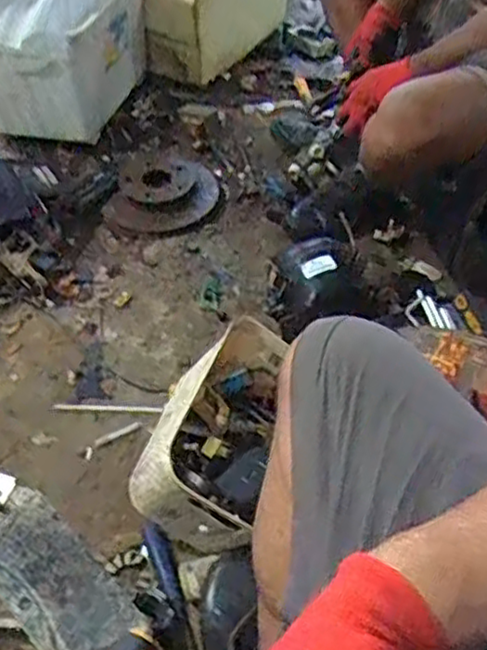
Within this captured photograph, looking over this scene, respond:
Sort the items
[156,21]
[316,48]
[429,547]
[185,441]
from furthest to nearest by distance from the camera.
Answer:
[316,48]
[156,21]
[185,441]
[429,547]

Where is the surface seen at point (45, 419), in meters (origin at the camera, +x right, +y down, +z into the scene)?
(-0.300, 0.144, 1.081)

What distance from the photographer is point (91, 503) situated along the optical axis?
988 mm

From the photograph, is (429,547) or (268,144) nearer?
(429,547)

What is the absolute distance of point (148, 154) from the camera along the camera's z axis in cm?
147.5

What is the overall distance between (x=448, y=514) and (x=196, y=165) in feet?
3.982

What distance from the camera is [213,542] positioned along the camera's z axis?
2.999 ft

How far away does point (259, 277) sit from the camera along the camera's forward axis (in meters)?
1.294

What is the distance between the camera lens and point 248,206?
56.38 inches

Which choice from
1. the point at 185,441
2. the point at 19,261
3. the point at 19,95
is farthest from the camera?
the point at 19,95

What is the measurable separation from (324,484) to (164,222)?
0.969 metres

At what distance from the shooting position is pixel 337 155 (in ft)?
4.677

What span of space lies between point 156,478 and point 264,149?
2.927ft

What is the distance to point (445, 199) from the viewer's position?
1.266 meters

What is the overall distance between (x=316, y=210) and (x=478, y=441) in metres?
0.907

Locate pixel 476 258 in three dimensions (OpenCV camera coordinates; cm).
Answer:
(46.3, -13.3, 139.9)

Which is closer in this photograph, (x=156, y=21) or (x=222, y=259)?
(x=222, y=259)

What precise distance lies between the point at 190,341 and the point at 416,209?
1.607ft

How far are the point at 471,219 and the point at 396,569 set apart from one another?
1058mm

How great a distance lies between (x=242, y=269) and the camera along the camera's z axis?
132.0 centimetres

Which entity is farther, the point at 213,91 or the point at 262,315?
the point at 213,91

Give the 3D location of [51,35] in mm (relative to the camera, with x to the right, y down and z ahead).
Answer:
(-364, -549, 1342)

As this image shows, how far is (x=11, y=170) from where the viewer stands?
4.636ft
